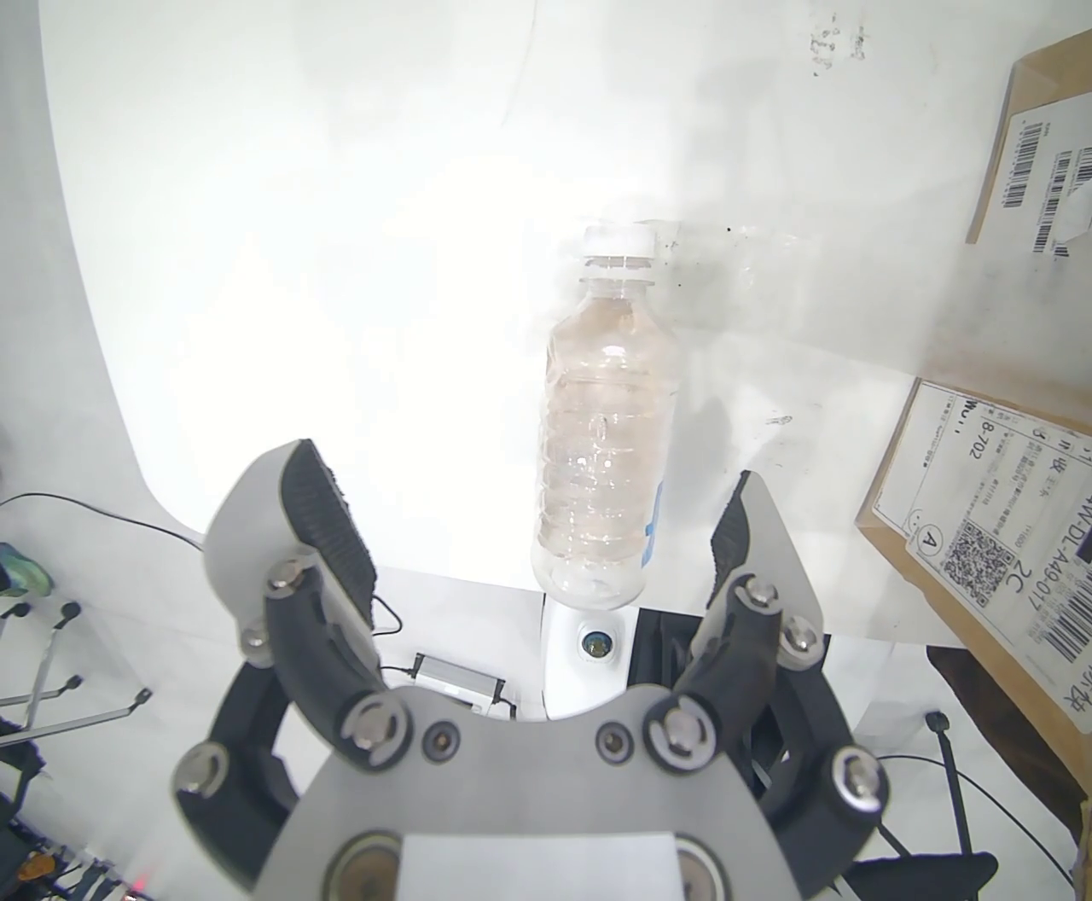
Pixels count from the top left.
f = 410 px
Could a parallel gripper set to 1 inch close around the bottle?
No
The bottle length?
About 6.9 inches
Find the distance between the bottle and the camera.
About 6.7 inches
